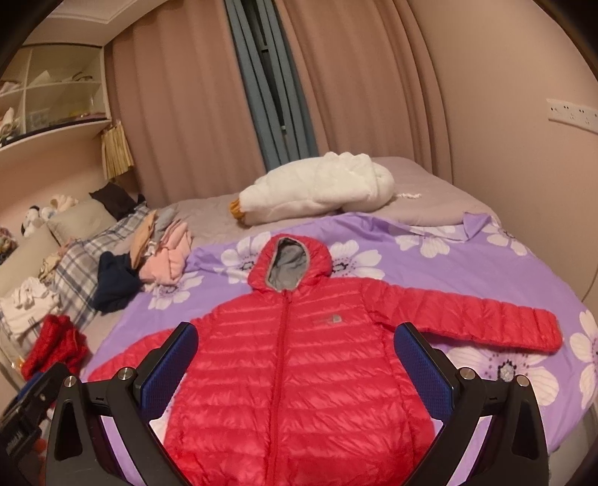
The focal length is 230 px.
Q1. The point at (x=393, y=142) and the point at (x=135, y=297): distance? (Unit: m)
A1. 1.562 m.

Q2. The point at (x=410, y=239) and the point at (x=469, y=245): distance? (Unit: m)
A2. 0.177 m.

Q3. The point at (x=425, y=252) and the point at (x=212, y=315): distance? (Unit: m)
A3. 0.556 m.

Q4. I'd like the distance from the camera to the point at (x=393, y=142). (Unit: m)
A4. 1.268 m.

